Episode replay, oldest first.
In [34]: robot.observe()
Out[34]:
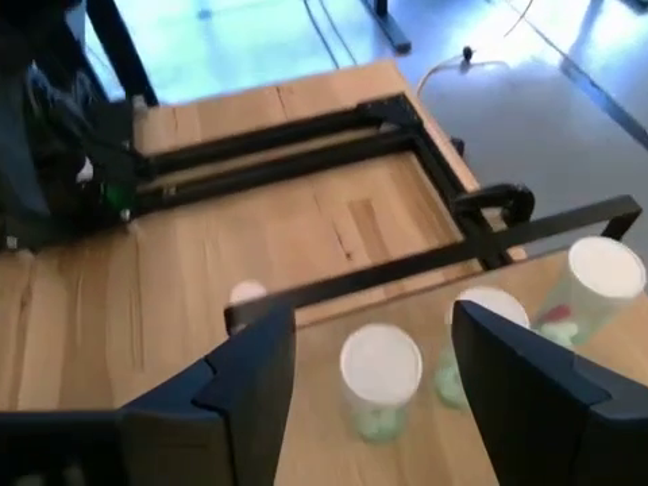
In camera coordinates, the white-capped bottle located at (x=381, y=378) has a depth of 13.7 cm.
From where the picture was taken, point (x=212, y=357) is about 7.6 cm away.
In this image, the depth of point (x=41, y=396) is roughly 35.8 cm.
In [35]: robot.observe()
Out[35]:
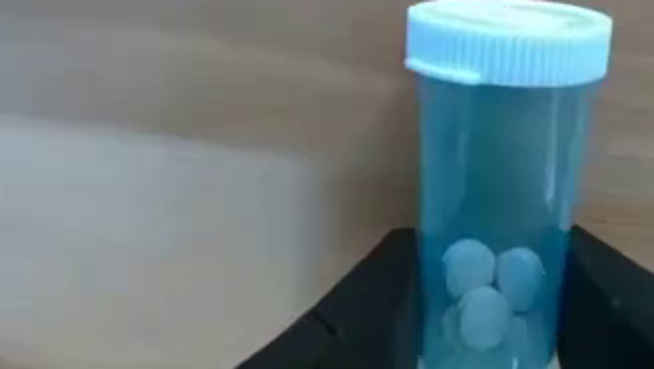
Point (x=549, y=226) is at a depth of 8.8 cm.
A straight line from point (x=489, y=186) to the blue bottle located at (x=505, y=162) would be 0.4 cm long.
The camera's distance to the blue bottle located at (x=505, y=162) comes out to 8.4 cm.
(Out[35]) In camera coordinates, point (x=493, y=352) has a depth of 9.3 cm.
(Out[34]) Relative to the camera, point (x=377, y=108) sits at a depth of 51.0 cm.
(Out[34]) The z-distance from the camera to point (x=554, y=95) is 192.8 cm.
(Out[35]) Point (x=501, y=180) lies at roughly 8.5 cm from the camera.
